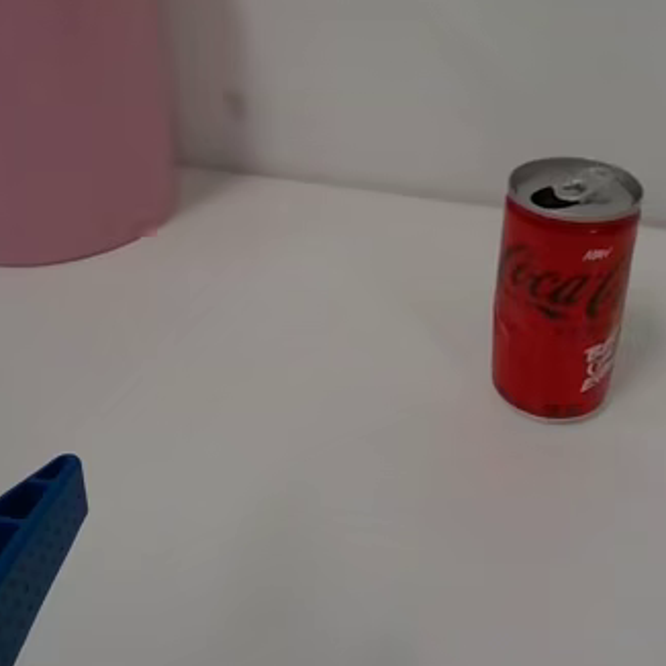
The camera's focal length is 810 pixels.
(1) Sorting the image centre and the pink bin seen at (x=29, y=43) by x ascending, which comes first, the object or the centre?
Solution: The object.
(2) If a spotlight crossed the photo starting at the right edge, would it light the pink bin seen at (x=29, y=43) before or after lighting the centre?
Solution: After.
